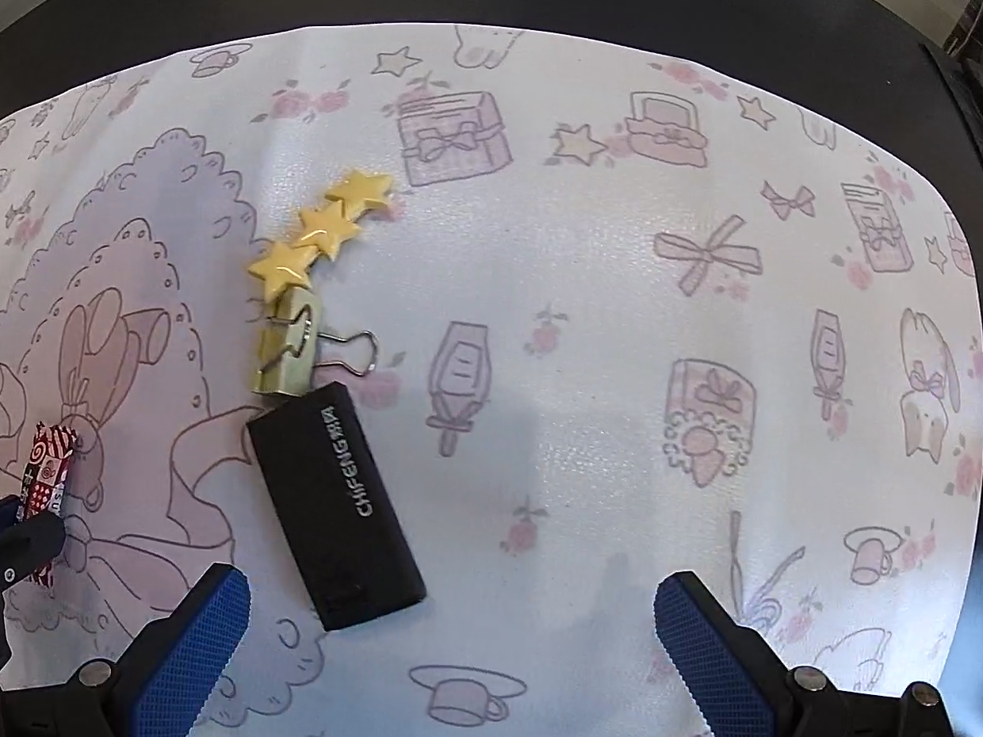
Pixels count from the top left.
If you pull the yellow three-star hair clip seen at (322,235) toward the centre of the photo, on which side of it are you, left or right?
right

If a loop walks image rows from top to bottom, which of the gold binder clip seen at (289,353) or the yellow three-star hair clip seen at (322,235) does it hit first?
the yellow three-star hair clip

If y grows downward from the top of the photo, does the yellow three-star hair clip seen at (322,235) have a smaller y than the gold binder clip seen at (289,353)?
yes

